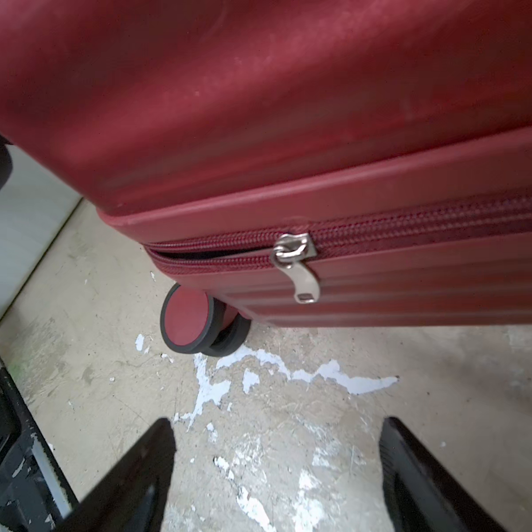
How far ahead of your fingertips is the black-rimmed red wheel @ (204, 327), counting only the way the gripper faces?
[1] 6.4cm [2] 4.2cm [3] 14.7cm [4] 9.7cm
[4]
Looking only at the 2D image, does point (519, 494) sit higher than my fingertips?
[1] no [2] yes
[1]
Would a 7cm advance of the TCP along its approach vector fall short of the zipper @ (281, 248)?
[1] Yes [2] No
[2]
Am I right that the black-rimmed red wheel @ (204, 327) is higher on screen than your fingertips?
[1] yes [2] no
[1]
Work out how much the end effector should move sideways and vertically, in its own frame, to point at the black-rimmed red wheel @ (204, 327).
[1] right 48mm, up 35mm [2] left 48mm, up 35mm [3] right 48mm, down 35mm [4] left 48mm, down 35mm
[4]
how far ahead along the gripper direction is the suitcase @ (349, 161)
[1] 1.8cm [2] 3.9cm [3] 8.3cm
[1]
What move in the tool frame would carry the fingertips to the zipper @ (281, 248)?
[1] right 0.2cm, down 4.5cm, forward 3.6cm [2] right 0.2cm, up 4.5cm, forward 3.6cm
[2]
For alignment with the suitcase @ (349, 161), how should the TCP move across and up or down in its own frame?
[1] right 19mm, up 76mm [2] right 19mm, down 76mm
[1]
